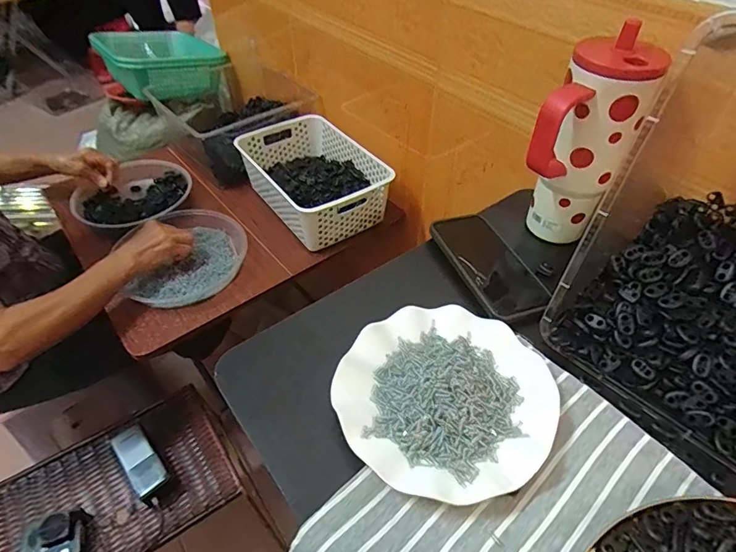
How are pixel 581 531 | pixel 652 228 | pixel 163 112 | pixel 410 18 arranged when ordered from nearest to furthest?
pixel 581 531, pixel 652 228, pixel 410 18, pixel 163 112

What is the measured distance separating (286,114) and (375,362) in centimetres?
79.9

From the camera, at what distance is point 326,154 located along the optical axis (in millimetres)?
1041

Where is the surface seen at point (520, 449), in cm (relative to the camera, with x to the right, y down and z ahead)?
(12.1, 13.8, 35.6)

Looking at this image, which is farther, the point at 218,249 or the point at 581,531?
the point at 218,249

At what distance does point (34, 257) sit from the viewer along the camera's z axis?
81.2 centimetres

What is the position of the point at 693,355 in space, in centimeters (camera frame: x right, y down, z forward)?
(28.2, 6.9, 38.9)

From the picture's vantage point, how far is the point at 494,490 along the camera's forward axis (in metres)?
0.33

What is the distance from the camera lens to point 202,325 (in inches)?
29.27

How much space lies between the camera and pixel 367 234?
2.974 feet

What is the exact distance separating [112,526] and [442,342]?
0.67 meters

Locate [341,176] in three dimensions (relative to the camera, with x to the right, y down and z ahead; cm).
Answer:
(-5.5, -20.3, 91.7)

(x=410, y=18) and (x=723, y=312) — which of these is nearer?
(x=723, y=312)

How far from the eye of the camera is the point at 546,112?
1.404 ft

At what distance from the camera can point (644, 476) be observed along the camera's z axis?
35.9 centimetres

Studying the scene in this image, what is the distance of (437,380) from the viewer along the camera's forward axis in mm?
391

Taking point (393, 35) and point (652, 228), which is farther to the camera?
point (393, 35)

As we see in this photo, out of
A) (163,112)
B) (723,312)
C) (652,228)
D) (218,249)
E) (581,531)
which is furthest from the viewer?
(163,112)

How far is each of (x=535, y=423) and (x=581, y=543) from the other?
0.285 ft

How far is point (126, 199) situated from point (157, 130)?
407 mm

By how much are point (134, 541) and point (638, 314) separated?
0.79m

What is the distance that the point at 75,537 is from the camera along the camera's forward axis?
68.7 centimetres

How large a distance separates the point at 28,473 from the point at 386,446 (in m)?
0.77
